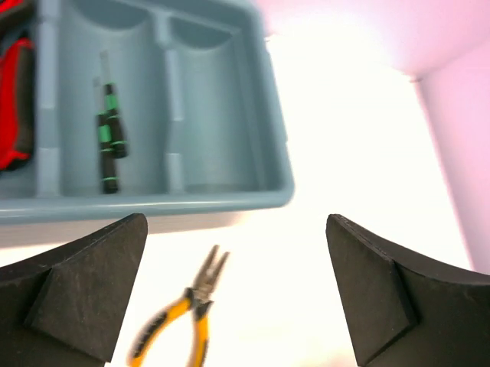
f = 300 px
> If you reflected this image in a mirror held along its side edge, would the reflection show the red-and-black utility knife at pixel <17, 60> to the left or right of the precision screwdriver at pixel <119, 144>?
right
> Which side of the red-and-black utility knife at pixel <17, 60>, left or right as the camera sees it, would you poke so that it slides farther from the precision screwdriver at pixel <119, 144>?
right
